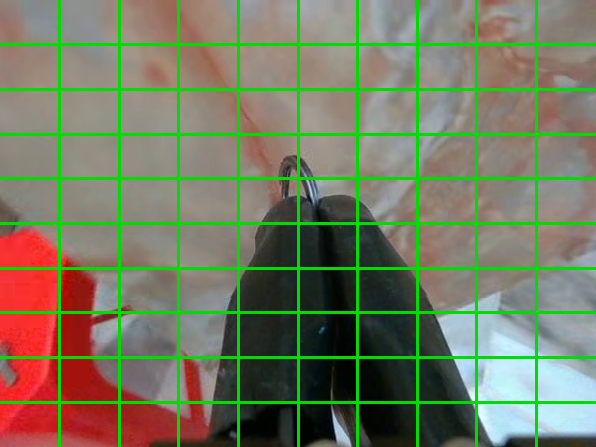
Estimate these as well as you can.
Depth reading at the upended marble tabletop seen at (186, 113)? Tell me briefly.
Roughly 20.7 centimeters.

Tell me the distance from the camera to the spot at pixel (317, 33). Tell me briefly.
Depth: 20.4 centimeters.

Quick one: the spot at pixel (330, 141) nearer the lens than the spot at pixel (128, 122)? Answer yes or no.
no

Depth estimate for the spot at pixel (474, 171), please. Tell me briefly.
33.0 centimeters or so.

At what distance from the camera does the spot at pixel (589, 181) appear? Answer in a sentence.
It's 41.1 centimeters away.

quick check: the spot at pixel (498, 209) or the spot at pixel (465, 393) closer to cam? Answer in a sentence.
I'd say the spot at pixel (465, 393).

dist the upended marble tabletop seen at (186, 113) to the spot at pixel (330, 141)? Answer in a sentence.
It comes to 9.5 centimeters.

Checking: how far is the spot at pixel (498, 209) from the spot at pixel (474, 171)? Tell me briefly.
Roughly 8.1 centimeters in a straight line.

